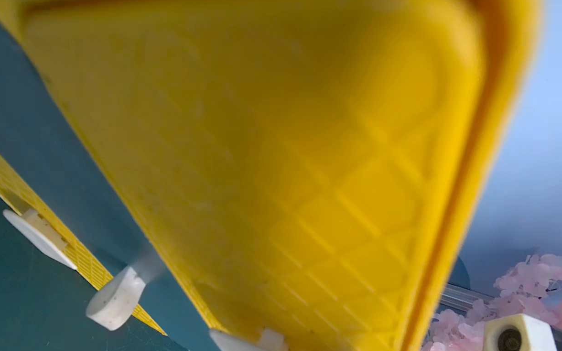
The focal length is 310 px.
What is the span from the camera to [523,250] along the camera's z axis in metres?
0.52

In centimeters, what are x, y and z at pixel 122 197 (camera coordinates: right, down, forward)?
(-4.3, 0.6, 8.3)

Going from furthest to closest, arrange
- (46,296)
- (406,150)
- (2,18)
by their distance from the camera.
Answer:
(46,296), (2,18), (406,150)

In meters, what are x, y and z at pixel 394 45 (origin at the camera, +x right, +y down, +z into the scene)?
(0.012, -0.013, 0.036)

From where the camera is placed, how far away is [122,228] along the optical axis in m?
0.10

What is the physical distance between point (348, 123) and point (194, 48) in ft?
0.08

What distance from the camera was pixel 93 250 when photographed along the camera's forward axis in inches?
5.47

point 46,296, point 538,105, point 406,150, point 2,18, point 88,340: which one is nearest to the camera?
point 406,150

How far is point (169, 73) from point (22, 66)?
3.9cm

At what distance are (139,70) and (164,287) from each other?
9.7 cm

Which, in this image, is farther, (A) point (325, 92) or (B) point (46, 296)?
(B) point (46, 296)

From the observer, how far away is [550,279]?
0.46m

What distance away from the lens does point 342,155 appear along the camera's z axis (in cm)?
4.4

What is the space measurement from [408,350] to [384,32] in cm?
6.1

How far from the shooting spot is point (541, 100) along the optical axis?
0.39 meters

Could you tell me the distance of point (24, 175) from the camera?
0.383ft

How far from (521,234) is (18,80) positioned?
25.12 inches

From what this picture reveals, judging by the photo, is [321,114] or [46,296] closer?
[321,114]

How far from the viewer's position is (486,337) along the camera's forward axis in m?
0.20

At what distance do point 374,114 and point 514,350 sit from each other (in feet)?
0.74

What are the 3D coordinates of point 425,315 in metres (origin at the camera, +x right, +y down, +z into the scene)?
(0.028, 0.026, 0.057)

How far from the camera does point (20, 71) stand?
0.220 feet

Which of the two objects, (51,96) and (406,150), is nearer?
(406,150)
